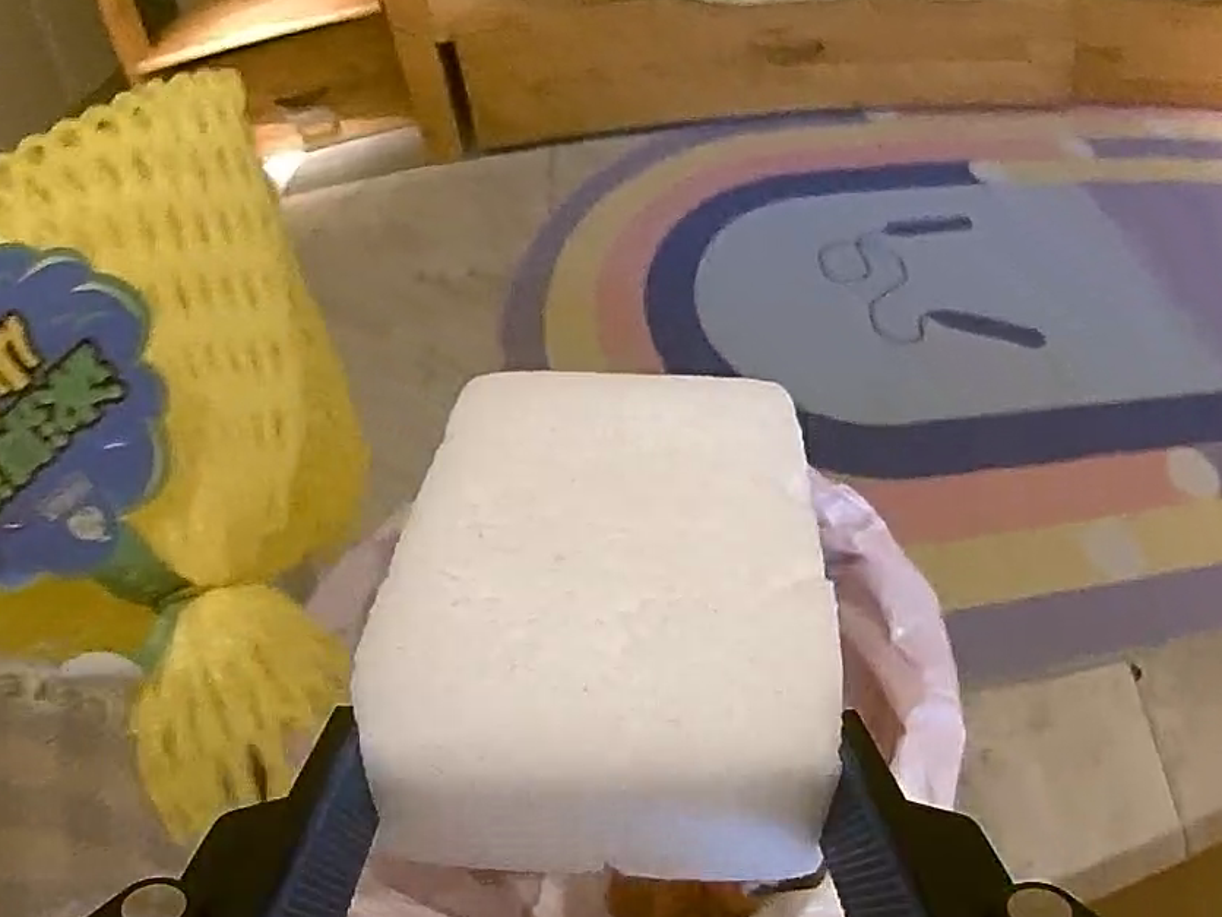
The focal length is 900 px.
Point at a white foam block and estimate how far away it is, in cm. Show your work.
Position in the image: (595, 658)
Endpoints: (370, 614), (836, 634)
Apparent size = sqrt((836 - 370)^2 + (634 - 614)^2) = 466 px
Actual size ≈ 6.4 cm
Distance = focal length * actual size / apparent size = 900 * 6.4 / 466 = 12.4 cm
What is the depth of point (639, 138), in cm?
123.6
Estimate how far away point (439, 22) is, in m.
1.111
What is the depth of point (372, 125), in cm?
136.8
